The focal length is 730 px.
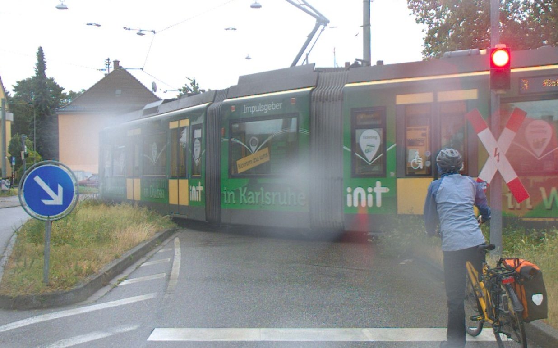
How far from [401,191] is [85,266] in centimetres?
609

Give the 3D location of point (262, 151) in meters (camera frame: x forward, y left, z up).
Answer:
(15.68, 0.35, 0.47)

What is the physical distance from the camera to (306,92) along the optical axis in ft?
48.3

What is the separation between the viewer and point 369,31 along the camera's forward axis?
26.3m

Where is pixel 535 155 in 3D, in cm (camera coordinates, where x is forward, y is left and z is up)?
(1200, -426, 29)

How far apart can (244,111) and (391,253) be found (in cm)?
552

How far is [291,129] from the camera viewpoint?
1504cm

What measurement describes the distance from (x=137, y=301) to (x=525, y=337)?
181 inches

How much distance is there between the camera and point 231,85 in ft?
56.2

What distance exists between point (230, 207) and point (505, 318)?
11.2 meters

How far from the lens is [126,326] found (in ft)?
28.4

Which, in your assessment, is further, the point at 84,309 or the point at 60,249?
the point at 60,249

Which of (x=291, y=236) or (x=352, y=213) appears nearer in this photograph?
(x=352, y=213)

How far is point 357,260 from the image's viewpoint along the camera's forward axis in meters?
11.6

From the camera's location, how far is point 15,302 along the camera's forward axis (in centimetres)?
813

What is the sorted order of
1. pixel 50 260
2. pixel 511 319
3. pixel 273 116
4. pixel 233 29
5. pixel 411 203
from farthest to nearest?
1. pixel 233 29
2. pixel 273 116
3. pixel 411 203
4. pixel 50 260
5. pixel 511 319

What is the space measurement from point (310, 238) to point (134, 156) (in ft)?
22.2

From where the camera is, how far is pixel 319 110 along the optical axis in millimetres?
14447

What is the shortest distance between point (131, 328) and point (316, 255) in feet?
14.1

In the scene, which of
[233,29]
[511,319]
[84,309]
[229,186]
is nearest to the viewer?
[511,319]

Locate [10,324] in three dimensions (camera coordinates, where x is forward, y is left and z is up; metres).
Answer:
(8.37, 3.05, -1.64)

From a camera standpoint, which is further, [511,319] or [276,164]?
[276,164]

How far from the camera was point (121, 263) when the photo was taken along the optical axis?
10569 millimetres
